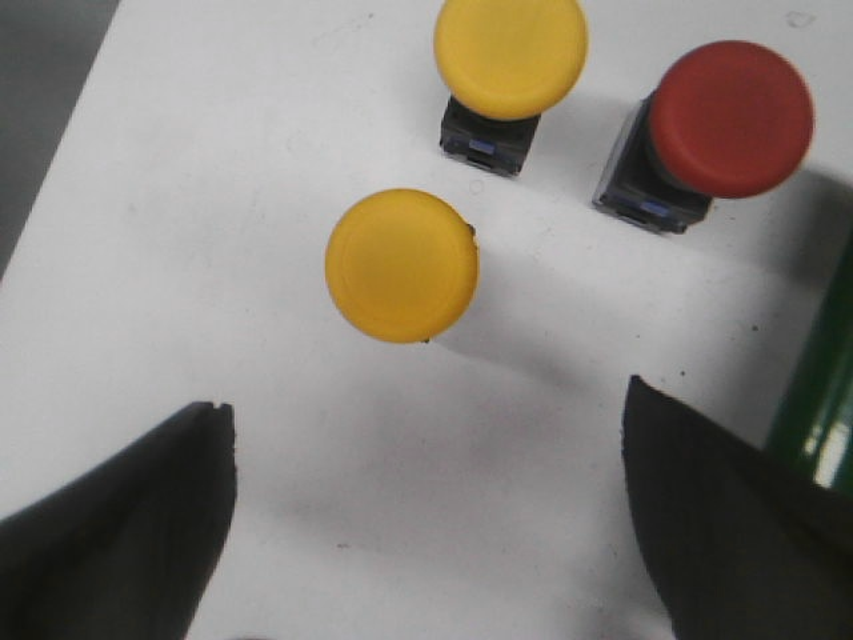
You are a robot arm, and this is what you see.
Direction to move the gripper sideways, away from the red button near x=733, y=114: left.
Sliding the yellow button near x=401, y=252 over to the red button near x=733, y=114 would move it in the image in this vertical direction: up.
To reach the red button near x=733, y=114, the yellow button near x=401, y=252 would have to move horizontally in the image, toward the right.
